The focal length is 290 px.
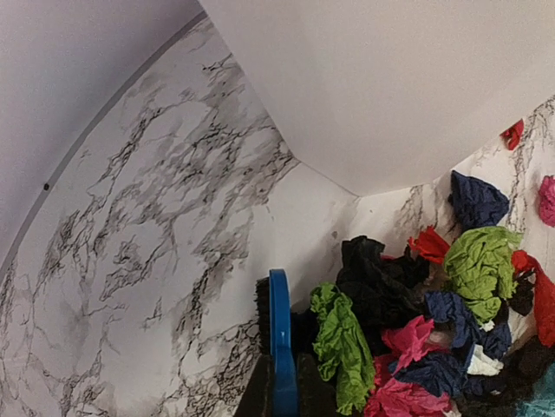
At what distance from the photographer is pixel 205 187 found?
0.807 ft

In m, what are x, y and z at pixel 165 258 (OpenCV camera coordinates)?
(-0.102, 0.038, 0.238)

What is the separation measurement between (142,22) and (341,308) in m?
0.362

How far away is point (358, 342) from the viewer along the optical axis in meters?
0.158

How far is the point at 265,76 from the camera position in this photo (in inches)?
4.37

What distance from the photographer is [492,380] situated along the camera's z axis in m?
0.148

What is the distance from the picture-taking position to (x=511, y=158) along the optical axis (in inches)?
8.23

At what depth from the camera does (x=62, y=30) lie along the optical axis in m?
0.199

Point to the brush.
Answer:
[279,334]

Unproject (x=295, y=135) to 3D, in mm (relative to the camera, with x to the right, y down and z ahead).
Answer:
(7, -48, 173)

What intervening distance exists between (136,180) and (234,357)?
0.186 metres

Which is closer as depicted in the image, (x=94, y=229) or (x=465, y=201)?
(x=465, y=201)

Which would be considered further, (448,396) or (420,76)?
(448,396)

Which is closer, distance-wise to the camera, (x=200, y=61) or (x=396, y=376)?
(x=396, y=376)

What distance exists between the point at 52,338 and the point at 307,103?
0.352 m

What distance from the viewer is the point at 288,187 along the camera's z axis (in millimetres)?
234

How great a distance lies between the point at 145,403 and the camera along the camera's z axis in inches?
8.36

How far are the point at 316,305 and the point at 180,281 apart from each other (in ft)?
0.397
